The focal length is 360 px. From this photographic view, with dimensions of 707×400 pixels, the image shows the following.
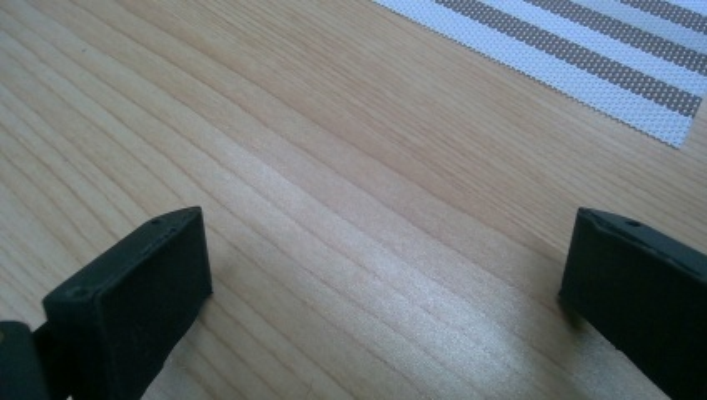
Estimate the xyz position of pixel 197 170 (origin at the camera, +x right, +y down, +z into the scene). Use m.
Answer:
(-0.048, -0.009, 0.113)

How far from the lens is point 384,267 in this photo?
99 mm

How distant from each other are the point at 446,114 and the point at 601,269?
0.068m

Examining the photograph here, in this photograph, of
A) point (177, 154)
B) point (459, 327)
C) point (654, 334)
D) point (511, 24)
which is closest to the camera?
point (654, 334)

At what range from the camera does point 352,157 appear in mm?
114

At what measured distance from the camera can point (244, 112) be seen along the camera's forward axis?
12.2 cm

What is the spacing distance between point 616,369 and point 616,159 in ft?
0.206

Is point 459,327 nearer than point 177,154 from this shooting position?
Yes

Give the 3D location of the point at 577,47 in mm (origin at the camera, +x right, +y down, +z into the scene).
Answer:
(84, -57, 134)

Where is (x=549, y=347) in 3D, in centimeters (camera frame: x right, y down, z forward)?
(4.9, 3.7, 9.0)

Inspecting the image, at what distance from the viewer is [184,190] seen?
0.110 m

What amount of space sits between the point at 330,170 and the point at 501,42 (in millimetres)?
83

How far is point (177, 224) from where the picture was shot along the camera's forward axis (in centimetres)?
7.4

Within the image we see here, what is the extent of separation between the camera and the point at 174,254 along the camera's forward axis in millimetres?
71

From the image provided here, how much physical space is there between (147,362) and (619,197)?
0.418ft

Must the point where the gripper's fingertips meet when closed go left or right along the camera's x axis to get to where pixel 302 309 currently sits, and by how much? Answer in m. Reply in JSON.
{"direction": "left", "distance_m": 0.022}

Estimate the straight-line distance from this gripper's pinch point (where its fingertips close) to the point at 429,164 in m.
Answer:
0.023

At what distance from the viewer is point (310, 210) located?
4.20 inches

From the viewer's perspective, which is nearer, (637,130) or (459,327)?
(459,327)

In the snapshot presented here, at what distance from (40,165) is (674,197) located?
0.195 metres

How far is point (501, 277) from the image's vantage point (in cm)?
9.8

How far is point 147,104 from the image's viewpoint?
124mm

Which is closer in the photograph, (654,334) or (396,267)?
(654,334)

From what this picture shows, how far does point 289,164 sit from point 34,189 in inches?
3.08

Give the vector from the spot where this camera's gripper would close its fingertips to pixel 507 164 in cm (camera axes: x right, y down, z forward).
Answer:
(4.0, -1.8, 0.1)

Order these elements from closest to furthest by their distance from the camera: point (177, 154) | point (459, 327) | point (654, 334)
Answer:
point (654, 334), point (459, 327), point (177, 154)

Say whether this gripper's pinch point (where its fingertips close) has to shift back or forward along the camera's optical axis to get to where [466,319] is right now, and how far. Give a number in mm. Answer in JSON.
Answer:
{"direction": "back", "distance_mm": 19}
